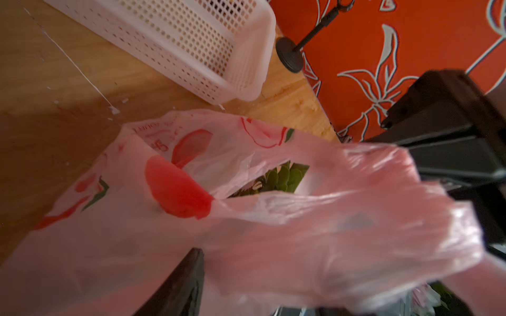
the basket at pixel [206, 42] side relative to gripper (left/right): Left.
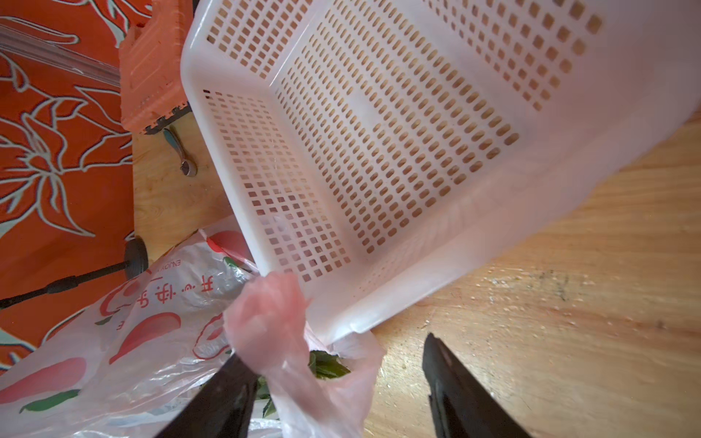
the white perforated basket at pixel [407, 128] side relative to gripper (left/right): Right.
